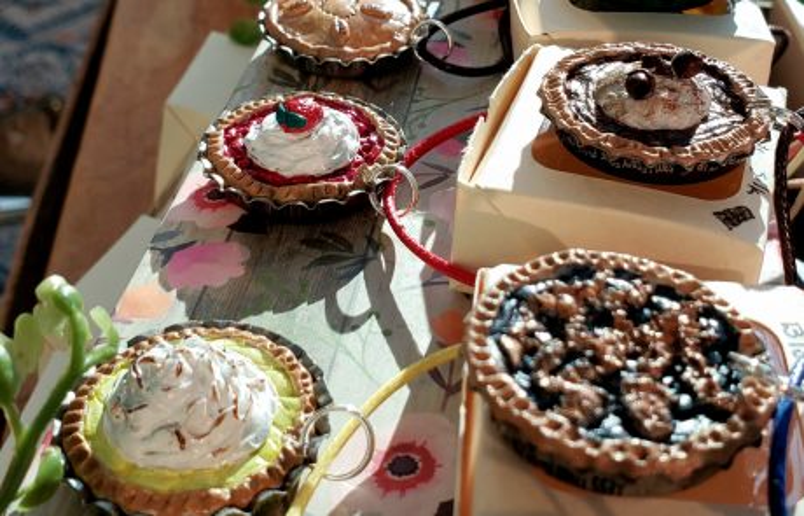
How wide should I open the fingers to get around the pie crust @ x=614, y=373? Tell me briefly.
Maybe 1.3 in.

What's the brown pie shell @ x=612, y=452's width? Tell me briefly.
About 1.3 in, judging by the image.

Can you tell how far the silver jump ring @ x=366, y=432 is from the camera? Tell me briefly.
The silver jump ring @ x=366, y=432 sits about 7.9 in away.

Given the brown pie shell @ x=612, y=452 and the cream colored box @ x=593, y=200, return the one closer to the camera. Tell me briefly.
the brown pie shell

